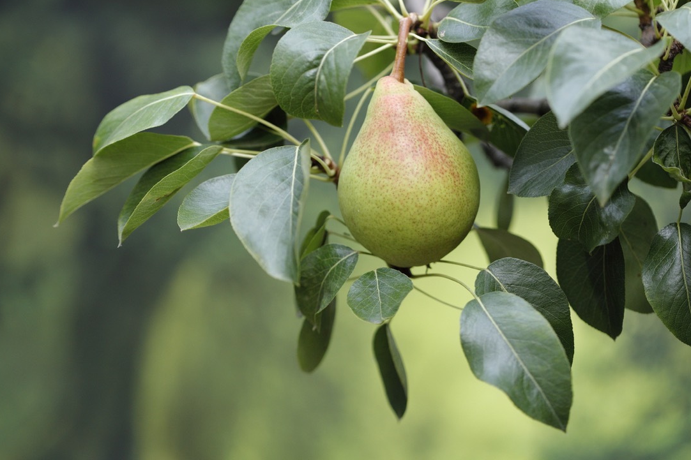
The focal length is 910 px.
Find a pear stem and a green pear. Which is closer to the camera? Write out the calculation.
Pear stem: at (402, 46), depth ~ 45.7 cm
Green pear: at (407, 180), depth ~ 41.0 cm
Depths: 41.0 < 45.7
Closer to the camera: green pear
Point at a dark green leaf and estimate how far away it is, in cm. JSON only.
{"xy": [273, 208], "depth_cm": 39.7}
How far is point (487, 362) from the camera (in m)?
0.391
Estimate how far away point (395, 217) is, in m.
0.412
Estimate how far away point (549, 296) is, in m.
0.426
